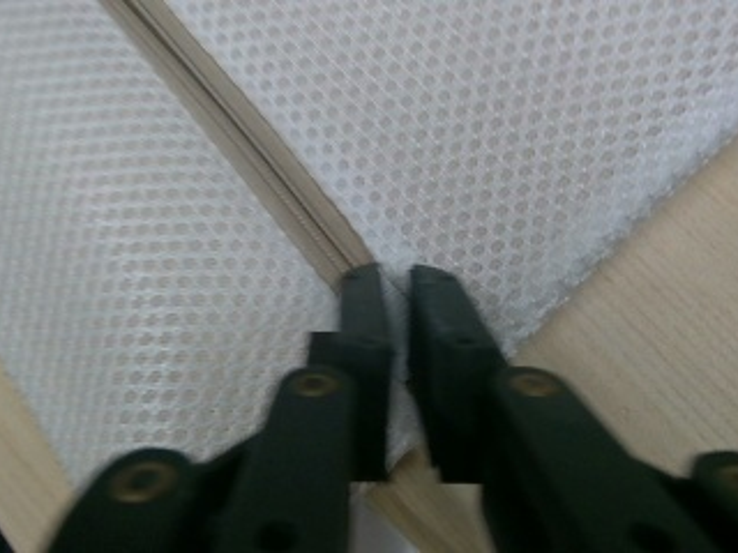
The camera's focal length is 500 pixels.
Please give distance of the zipper at (245, 148) from the point at (47, 471). In inches, please. Round it. Just the number.
Answer: 4
What's the depth of the zipper at (245, 148) in this frame? In inches, please. Round it. Just the number.
Answer: 4
Give me the depth of the point at (580, 67). In inches, please. Round it. Just the number.
Answer: 4
Tell me the distance from the viewpoint to the point at (393, 171). In inches, please. Round it. Just the number.
Answer: 4
how about the point at (65, 127), is it farther than 6 in from the camera
Answer: no
Say the depth of the point at (84, 312). In inches, please. Round it. Just the number.
Answer: 4
Let me know the depth of the point at (47, 471). In inches, please. Round it. Just the number.
Answer: 5
how far away is the point at (580, 67) from the point at (84, 312)
In inches, please. Round it. Just the number.
Answer: 4
